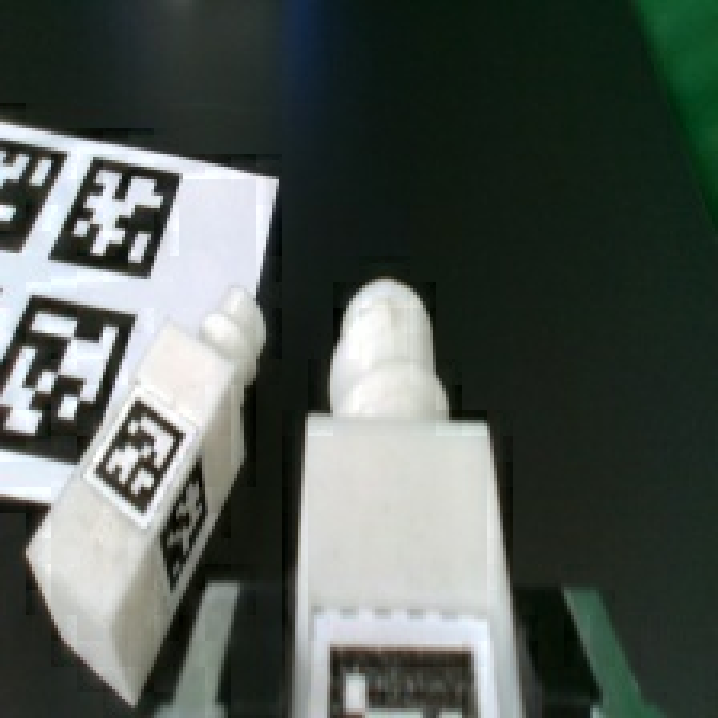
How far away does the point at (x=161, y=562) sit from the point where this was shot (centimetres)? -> From the viewpoint of this photo, the point at (x=161, y=562) is 15.7 centimetres away.
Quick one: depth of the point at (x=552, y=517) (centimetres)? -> From the lens, the point at (x=552, y=517) is about 20.0 centimetres away.
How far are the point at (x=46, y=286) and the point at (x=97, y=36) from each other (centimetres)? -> In the real scene, the point at (x=46, y=286) and the point at (x=97, y=36) are separated by 13.5 centimetres, point to point.
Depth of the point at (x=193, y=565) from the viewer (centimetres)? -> The point at (x=193, y=565) has a depth from the camera of 17.7 centimetres.
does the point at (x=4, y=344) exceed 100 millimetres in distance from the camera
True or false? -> true
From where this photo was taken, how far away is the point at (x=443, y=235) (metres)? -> The range from the camera to the point at (x=443, y=235) is 0.267 metres.
